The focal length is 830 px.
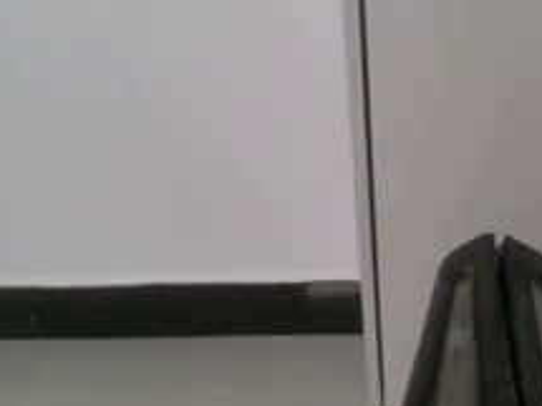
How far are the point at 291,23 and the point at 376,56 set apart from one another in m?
0.231

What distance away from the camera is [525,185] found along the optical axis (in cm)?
41.6

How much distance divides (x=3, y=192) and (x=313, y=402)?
29.8 cm

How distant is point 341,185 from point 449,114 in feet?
0.896

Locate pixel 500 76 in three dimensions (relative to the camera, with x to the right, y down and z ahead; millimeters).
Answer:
(109, -60, 387)

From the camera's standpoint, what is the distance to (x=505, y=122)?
399 millimetres

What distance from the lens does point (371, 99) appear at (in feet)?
1.314

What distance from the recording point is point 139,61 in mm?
642

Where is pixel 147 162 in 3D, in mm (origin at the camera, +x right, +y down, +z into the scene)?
(-92, -30, 682)

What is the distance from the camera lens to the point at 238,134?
659mm

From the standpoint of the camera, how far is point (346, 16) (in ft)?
1.254

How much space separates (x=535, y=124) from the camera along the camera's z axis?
398 mm

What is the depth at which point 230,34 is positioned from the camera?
0.621 meters

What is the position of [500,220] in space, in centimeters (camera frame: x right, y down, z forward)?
(12.3, 0.9, 43.0)

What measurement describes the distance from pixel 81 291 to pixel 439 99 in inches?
17.28

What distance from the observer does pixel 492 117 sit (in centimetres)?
39.8
